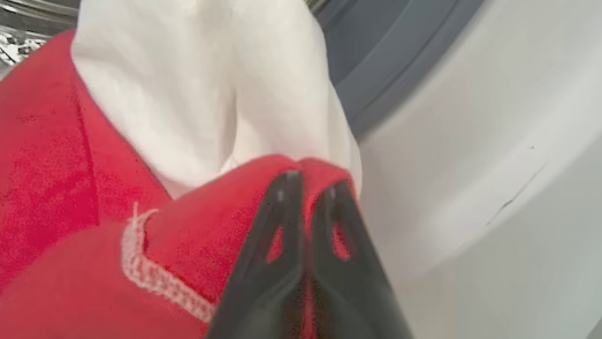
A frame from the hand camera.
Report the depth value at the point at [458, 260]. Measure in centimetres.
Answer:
25.4 cm
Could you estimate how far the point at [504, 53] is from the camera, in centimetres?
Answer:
19.6 cm
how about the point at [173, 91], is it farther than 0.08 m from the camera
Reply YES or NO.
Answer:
YES
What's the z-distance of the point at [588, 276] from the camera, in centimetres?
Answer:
29.2 cm
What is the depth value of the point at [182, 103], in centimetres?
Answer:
15.1 cm
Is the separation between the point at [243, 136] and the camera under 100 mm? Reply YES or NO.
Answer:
NO
